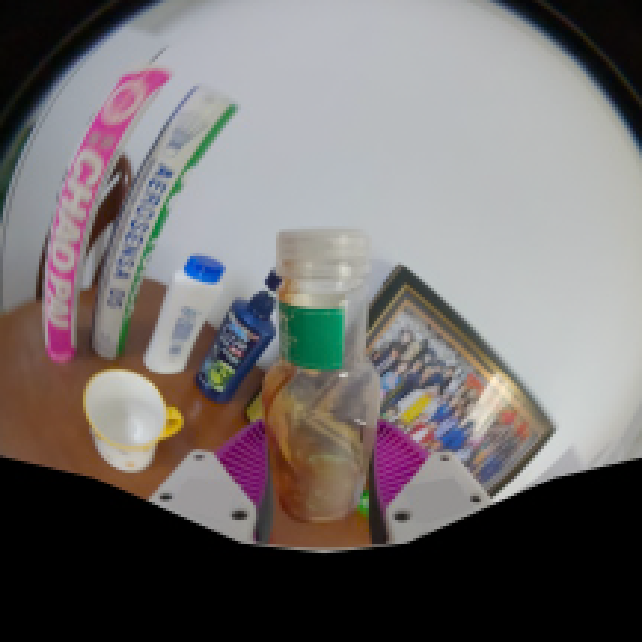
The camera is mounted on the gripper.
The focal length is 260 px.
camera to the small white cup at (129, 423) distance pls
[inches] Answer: 8.8 in
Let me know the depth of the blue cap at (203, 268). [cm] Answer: 29.5 cm
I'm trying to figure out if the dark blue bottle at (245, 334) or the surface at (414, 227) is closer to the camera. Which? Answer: the dark blue bottle at (245, 334)
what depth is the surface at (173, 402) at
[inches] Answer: 13.0 in
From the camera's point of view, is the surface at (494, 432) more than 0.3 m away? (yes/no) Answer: yes
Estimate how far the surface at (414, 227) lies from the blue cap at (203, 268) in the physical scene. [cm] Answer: 36.0 cm
